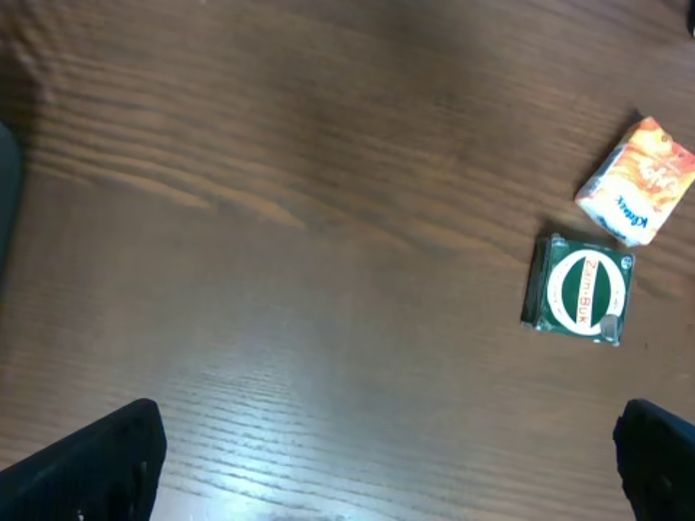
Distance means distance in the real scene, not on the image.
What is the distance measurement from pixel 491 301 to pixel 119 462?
0.902ft

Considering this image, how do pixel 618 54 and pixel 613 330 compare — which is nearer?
pixel 613 330

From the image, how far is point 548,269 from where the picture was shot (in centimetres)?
29.9

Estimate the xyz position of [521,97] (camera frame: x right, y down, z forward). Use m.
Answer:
(0.126, -0.118, 0.330)

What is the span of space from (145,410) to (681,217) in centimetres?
37.9

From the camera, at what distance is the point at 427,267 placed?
32.0 centimetres

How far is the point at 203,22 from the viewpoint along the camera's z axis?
0.321m

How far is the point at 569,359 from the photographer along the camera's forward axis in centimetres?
32.1

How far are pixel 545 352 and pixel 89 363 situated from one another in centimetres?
30.1

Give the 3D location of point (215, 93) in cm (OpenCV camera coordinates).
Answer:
(-8.7, -11.1, 31.9)

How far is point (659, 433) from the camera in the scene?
7.7cm

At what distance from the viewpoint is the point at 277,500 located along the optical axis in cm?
30.7

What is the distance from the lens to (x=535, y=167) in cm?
32.7

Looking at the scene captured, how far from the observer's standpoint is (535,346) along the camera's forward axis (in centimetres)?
32.1

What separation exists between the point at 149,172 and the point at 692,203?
38.8 cm

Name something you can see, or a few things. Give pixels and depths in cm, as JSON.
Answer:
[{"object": "orange box", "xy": [642, 180], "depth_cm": 30.1}]
